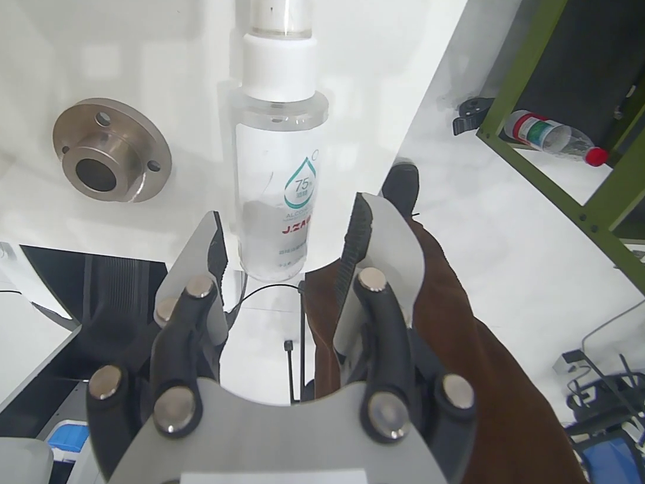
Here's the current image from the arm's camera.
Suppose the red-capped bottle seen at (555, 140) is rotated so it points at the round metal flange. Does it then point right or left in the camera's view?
Left
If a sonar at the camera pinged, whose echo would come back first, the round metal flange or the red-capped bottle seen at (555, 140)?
The round metal flange
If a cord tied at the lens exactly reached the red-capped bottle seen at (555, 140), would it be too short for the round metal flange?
No
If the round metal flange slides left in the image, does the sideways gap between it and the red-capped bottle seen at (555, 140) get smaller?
No
